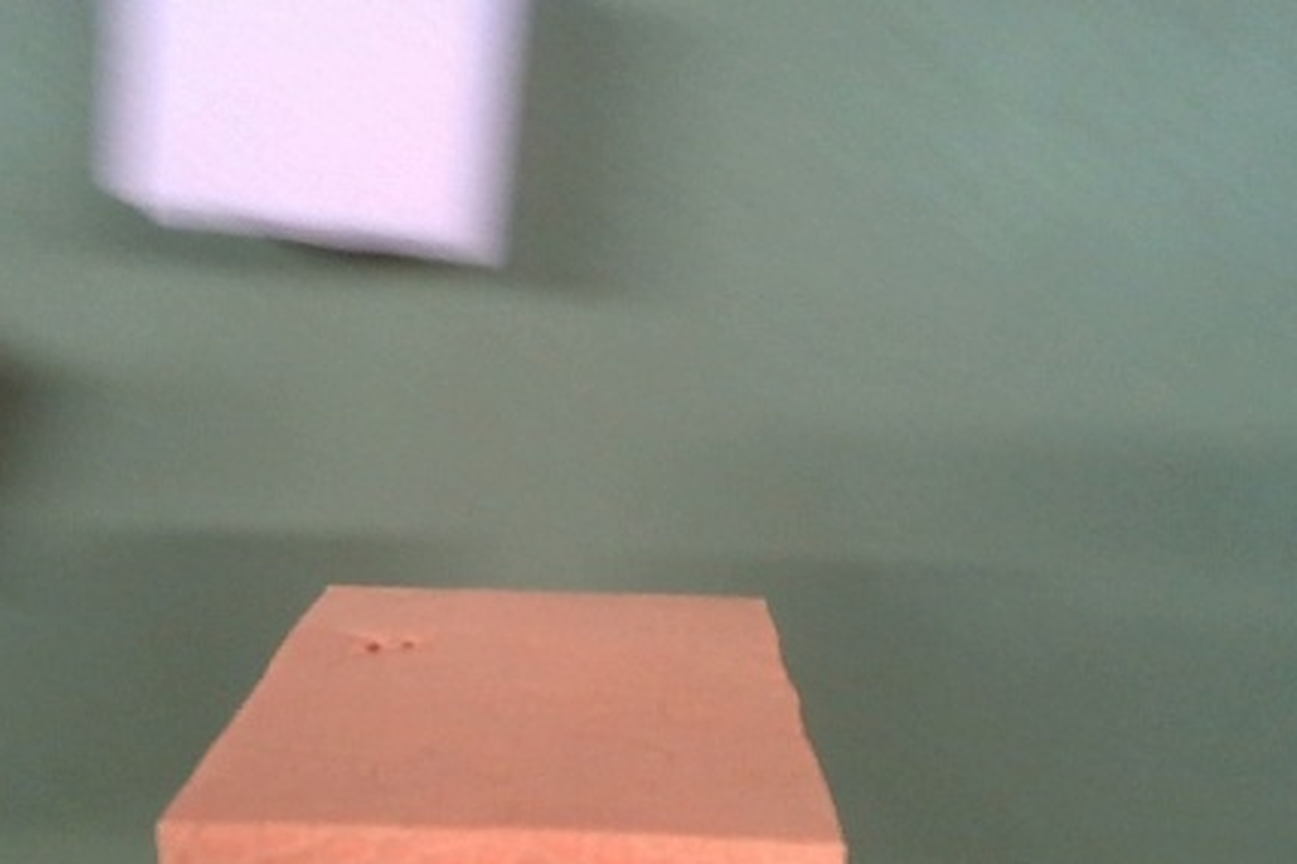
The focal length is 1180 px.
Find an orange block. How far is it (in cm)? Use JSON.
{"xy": [495, 832], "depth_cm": 10.4}
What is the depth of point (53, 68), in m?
0.248
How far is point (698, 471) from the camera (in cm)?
28.1
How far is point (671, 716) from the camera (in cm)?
12.9
